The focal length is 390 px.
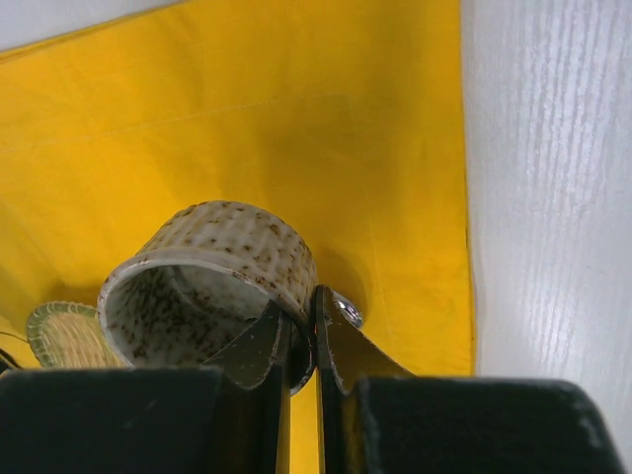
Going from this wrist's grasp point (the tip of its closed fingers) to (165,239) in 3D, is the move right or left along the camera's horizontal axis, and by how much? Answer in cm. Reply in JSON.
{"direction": "left", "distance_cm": 4.1}

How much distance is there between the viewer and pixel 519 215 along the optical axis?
6.16 inches

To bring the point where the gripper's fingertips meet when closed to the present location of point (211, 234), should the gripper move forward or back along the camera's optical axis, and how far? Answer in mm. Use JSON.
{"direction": "back", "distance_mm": 34}

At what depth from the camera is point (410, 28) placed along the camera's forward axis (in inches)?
5.03

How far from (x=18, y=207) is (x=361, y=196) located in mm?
224

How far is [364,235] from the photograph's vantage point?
181 mm

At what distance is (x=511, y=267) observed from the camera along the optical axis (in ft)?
0.562

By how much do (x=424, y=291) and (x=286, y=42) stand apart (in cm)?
12.7

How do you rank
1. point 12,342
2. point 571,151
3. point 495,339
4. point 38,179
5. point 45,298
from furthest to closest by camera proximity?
point 12,342, point 45,298, point 38,179, point 495,339, point 571,151

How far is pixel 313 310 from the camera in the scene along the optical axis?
12.2 centimetres

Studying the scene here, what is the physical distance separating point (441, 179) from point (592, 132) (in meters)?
0.052

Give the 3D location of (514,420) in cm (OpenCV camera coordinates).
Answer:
(1.7, 1.5, 3.2)

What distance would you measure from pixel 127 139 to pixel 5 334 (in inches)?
11.83

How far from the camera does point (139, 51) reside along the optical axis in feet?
0.525

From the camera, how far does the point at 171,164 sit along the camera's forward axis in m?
0.190

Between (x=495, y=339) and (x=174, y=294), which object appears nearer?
(x=174, y=294)

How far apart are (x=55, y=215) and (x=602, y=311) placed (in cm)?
30.2

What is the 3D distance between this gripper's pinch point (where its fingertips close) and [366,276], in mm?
55

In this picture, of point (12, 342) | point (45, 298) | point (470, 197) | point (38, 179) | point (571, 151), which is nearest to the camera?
point (571, 151)

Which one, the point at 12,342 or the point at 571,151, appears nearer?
the point at 571,151

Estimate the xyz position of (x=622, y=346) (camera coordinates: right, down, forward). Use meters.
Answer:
(0.144, 0.049, 0.179)

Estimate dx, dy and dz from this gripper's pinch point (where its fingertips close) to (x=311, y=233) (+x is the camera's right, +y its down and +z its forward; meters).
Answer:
(0.002, -0.023, 0.041)

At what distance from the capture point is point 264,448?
0.052 metres

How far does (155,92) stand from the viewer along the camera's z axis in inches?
6.65

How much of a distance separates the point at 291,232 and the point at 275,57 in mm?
68

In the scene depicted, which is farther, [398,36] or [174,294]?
[174,294]

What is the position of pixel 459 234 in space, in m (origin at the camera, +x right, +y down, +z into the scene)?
(0.062, -0.002, 0.166)
